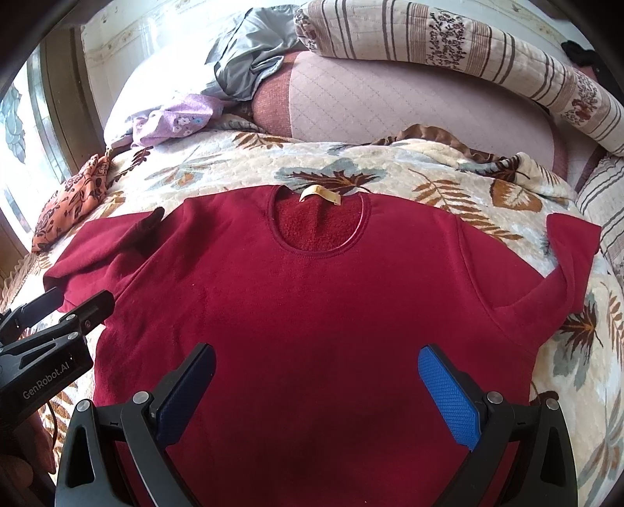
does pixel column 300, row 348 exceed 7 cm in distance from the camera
Yes.

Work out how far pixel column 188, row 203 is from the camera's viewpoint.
Estimated at 24.4 cm.

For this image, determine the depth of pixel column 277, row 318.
It's about 17.7 cm away.

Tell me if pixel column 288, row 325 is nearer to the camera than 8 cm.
No.

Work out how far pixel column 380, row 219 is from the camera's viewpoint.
Looks like 23.6 cm.

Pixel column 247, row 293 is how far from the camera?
Somewhere near 19.1 cm.

